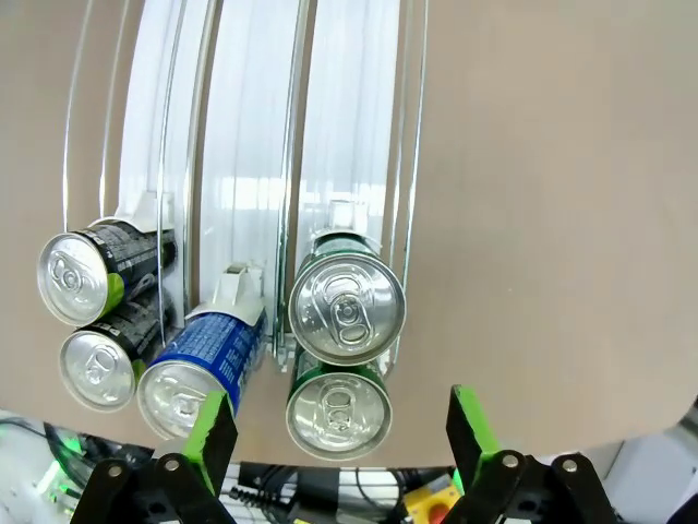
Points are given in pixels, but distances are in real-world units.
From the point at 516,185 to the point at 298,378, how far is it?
236 millimetres

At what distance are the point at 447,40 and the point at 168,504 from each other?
337 millimetres

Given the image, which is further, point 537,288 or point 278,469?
point 278,469

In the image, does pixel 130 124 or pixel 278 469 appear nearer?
pixel 130 124

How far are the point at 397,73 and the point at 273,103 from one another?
98 millimetres

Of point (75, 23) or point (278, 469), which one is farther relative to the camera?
point (278, 469)

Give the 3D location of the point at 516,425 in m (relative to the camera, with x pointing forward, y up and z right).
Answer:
(0.357, -0.155, 0.168)

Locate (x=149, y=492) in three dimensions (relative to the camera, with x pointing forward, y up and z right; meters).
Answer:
(0.080, -0.055, -0.050)

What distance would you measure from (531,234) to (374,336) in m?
0.212

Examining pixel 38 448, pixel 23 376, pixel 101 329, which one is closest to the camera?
pixel 101 329

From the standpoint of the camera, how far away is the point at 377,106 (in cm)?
28.1

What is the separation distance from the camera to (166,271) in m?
0.290

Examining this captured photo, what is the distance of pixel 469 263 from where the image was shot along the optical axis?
318mm

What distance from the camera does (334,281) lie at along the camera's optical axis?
170 mm

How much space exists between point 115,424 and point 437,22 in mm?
474

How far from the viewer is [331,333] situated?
172 millimetres

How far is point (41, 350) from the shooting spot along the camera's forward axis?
0.310 meters

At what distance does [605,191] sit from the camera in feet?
1.027

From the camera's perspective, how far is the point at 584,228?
31.9 centimetres

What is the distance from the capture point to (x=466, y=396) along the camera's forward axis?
12.3cm

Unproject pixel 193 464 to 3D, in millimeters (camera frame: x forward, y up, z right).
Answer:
(95, -53, -43)

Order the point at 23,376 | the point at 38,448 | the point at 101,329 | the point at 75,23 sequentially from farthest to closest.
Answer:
the point at 38,448 > the point at 23,376 > the point at 75,23 > the point at 101,329

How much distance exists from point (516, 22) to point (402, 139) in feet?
0.509
